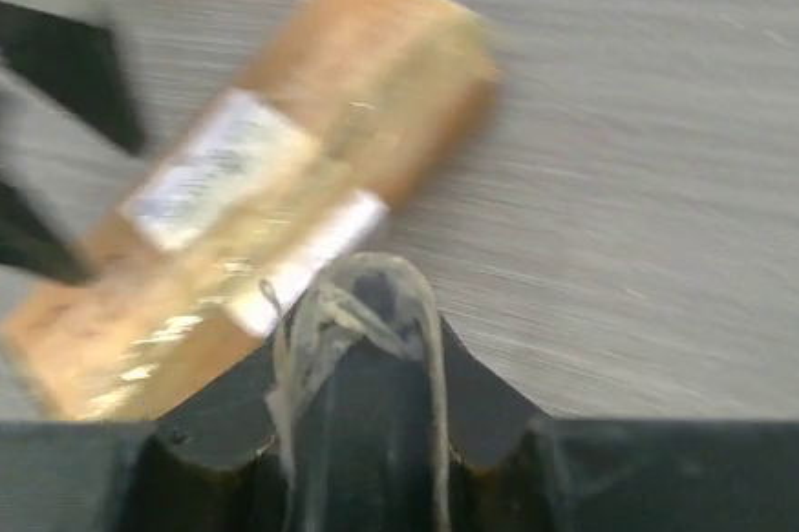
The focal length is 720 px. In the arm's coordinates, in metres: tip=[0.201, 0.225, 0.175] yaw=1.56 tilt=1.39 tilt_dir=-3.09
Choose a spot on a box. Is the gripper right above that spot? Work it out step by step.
Box: at (335, 121)
Where the gripper would land: (515, 461)
Offset right in the image ≈ -0.050 m
Offset up in the image ≈ 0.126 m
Image right, in the arm's axes = (cos(yaw), sin(yaw)) = (cos(1.56), sin(1.56)) = (0.011, 1.000)
Image up, in the arm's axes = (-sin(yaw), cos(yaw)) = (-1.000, 0.011)
Move = offset right · image right + offset up · image up = -0.050 · (0.011, 1.000) + 0.126 · (-1.000, 0.011) = (-0.127, -0.049) m
Target = tip + move = (0.201, 0.225) + (-0.127, -0.049) = (0.074, 0.176) m
Distance to move = √((-0.127)² + (-0.049)²) = 0.136 m
Lined up (within 0.02 m)? 0.136 ≥ 0.02, so no
